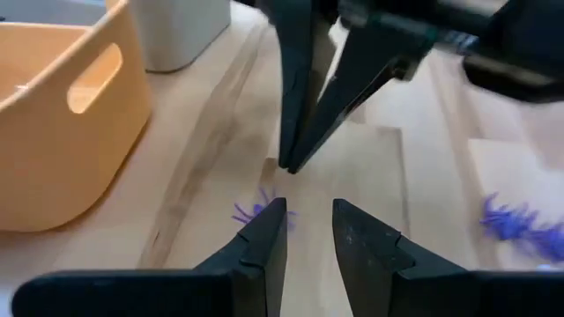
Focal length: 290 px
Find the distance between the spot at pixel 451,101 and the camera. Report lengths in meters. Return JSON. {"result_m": 0.22}
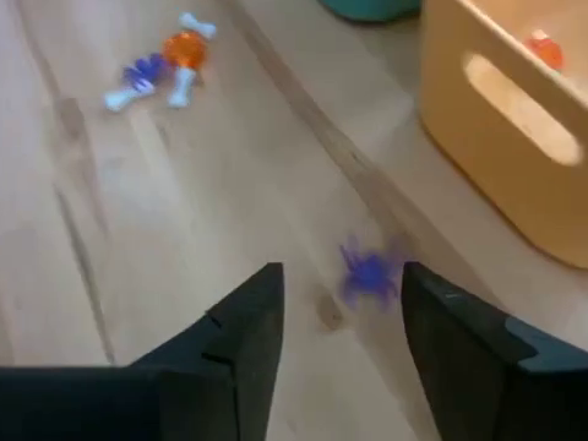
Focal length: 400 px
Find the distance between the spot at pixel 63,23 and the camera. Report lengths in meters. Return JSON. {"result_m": 0.24}
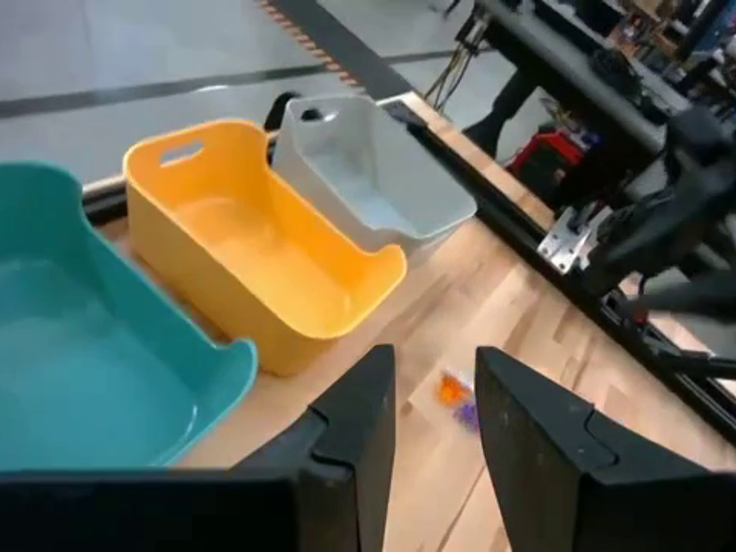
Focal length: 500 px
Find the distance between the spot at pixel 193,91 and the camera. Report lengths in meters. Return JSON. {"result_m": 2.06}
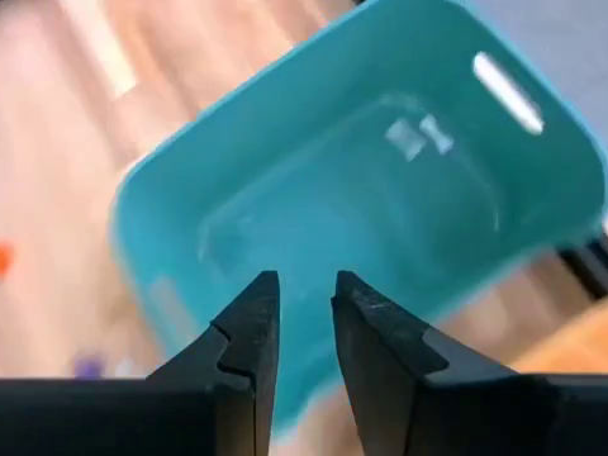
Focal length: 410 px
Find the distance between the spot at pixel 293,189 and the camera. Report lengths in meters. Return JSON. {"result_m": 0.27}
